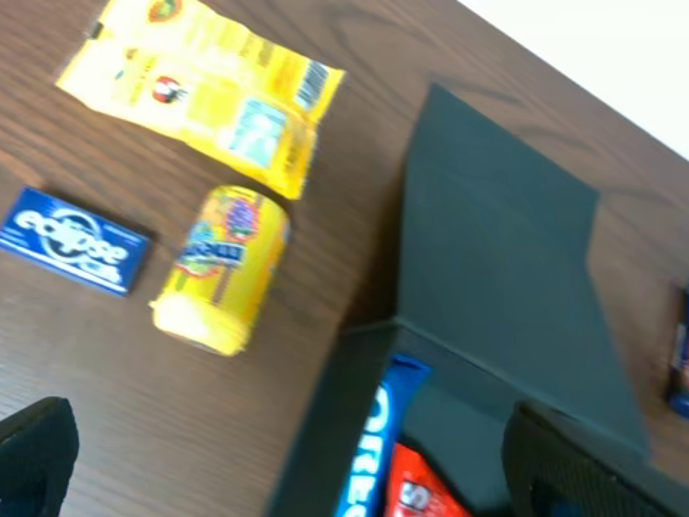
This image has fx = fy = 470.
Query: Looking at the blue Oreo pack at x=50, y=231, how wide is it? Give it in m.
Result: Approximately 0.039 m.
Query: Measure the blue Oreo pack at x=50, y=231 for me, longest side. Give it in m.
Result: Approximately 0.076 m.
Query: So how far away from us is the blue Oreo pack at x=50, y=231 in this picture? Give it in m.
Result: Approximately 0.265 m.
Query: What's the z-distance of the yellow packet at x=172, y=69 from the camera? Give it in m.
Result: Approximately 0.305 m.
